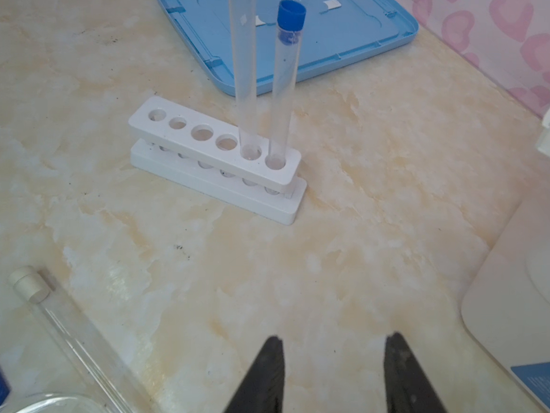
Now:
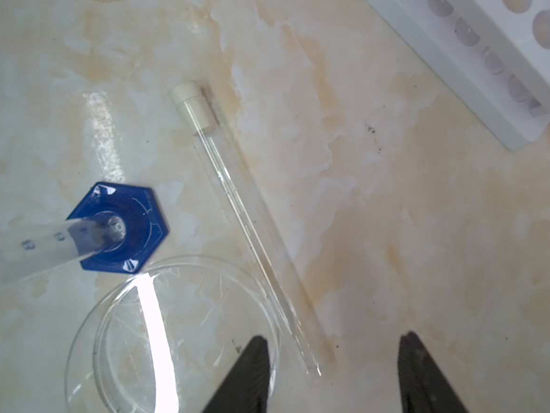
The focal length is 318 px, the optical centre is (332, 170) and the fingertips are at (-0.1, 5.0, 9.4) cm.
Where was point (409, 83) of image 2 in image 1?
[201, 209]
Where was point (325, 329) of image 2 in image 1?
out of view
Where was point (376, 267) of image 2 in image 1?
[204, 341]
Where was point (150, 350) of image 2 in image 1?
out of view
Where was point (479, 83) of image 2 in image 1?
[244, 193]
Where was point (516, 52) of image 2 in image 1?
[235, 168]
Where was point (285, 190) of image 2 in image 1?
[115, 315]
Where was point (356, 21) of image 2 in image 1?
[157, 190]
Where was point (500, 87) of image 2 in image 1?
[260, 191]
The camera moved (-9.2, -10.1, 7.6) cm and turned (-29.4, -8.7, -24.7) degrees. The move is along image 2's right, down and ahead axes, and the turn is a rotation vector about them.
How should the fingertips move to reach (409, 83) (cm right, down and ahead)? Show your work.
Same point in image 1: (201, 209)
Lens distortion: small
With the camera's turn undone = (201, 209) rotated by (29.4, 8.7, 24.7) degrees = (275, -8)
Shift in x = 275 - 409 = -134 px
Pixels from centre = 275 - 332 = -57 px
Depth = (focal length · move right - pixels from centre · move ahead) / shift = (318 · (-9.2) - (-57) · 7.6) / (-134) = (-2925.6 - (-433.2)) / (-134) = -2492.4 / (-134) = 18.6 cm
Right of the camera ≈ 4.6 cm
Down from the camera ≈ -4.8 cm
Offset = (right, down, depth) - fingertips = (4.6, -4.8, 18.6) - (-0.1, 5.0, 9.4) = (4.7, -9.8, 9.2) cm
Between the fingers? no
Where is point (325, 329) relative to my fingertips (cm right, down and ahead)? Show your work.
Same point in image 1: out of view, so can't triangulate
Depth by eye ≈ 17.4 cm
Right of the camera ≈ -0.4 cm
Down from the camera ≈ 8.1 cm
Offset = (right, down, depth) - fingertips = (-0.4, 8.1, 17.4) - (-0.1, 5.0, 9.4) = (-0.3, 3.1, 8.0) cm
Between the fingers? no
